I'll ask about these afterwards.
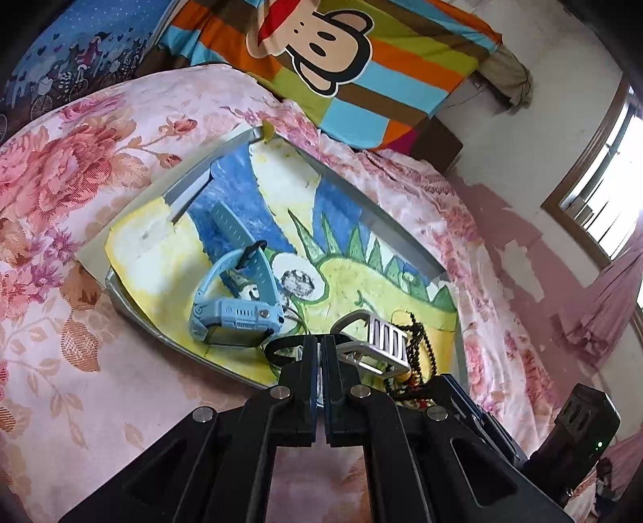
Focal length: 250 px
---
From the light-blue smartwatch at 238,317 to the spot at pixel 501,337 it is 71 cm.
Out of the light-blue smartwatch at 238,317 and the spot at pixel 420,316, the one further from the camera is the spot at pixel 420,316.
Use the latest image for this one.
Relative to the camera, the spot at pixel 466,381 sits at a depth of 25 cm.
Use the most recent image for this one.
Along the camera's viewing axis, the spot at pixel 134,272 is 11 cm out.
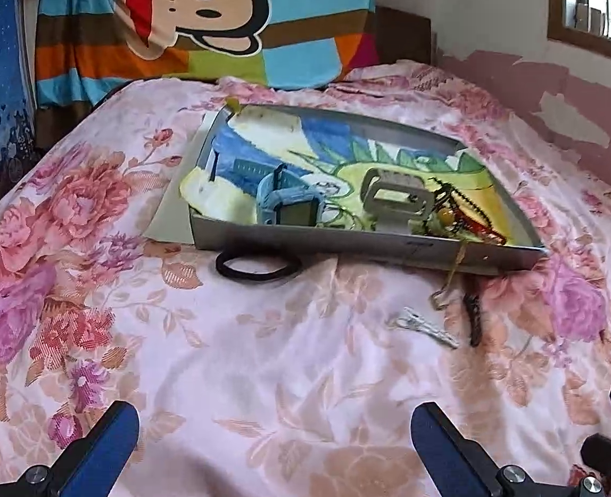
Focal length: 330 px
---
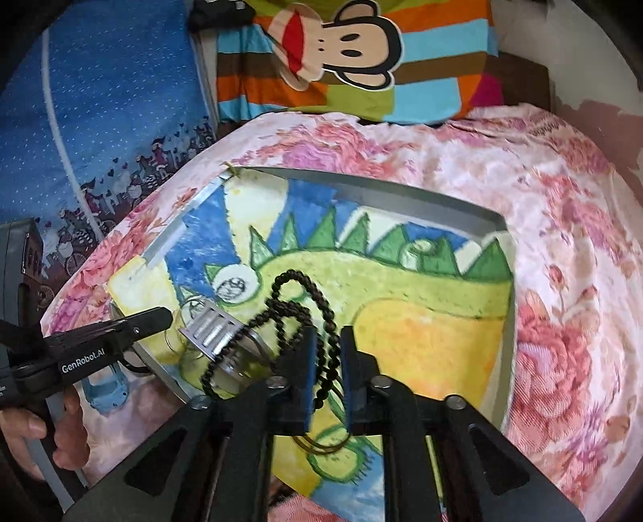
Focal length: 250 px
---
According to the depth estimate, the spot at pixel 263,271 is 23 cm from the camera.
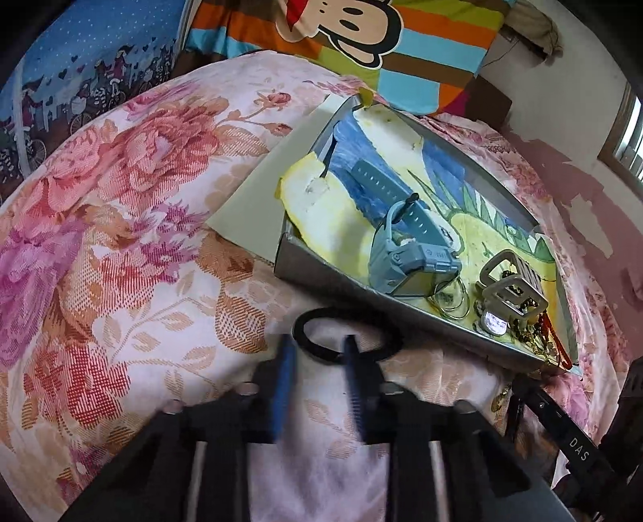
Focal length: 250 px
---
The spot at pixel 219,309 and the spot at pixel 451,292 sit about 16 cm from each other.
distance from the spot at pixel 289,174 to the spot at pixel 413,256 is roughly 7 cm
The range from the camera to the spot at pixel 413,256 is 12 cm.
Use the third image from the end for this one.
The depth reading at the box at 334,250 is 26 cm.
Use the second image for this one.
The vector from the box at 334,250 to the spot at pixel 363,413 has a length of 13 cm.
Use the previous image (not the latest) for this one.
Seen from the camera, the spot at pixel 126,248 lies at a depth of 32 cm.
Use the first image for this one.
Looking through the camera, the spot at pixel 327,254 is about 25 cm away.
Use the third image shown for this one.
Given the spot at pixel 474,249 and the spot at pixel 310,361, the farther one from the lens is the spot at pixel 474,249.
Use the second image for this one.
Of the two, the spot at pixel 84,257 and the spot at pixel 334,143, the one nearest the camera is the spot at pixel 84,257.
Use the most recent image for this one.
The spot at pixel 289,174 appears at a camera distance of 11 cm.
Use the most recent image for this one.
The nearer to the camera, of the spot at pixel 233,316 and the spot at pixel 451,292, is the spot at pixel 233,316.
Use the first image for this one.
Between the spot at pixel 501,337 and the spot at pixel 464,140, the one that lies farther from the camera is the spot at pixel 464,140.
